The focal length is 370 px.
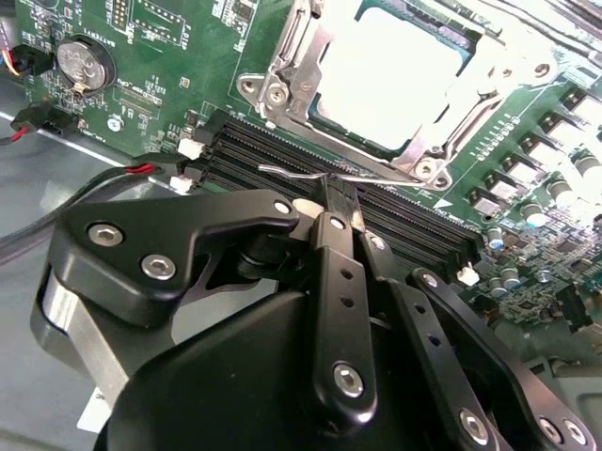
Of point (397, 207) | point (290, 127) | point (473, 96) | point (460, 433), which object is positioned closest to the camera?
point (460, 433)

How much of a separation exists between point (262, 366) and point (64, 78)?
16.3 cm

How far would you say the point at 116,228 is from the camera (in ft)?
0.26

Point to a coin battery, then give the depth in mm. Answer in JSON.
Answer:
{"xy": [83, 61], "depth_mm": 151}

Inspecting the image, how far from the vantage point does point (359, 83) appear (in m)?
0.14

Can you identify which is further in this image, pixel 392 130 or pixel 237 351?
pixel 392 130

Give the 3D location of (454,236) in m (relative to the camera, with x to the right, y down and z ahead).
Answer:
(0.076, 0.006, 0.182)

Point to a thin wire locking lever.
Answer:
(283, 171)

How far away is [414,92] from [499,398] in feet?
0.34

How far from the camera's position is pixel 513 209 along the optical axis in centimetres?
17.2

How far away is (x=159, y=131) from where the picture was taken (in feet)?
0.57

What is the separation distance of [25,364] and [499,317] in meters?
0.21

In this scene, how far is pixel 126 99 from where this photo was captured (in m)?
0.17

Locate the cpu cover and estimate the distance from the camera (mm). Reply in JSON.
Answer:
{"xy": [293, 56], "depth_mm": 136}

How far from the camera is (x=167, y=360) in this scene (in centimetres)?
6.2

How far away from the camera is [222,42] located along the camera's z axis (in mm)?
143

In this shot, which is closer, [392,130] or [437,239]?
[392,130]

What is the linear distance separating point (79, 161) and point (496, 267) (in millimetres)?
218

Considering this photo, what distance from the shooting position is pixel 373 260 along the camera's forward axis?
11.7cm

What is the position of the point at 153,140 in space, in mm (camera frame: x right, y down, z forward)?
(-71, -40, 179)
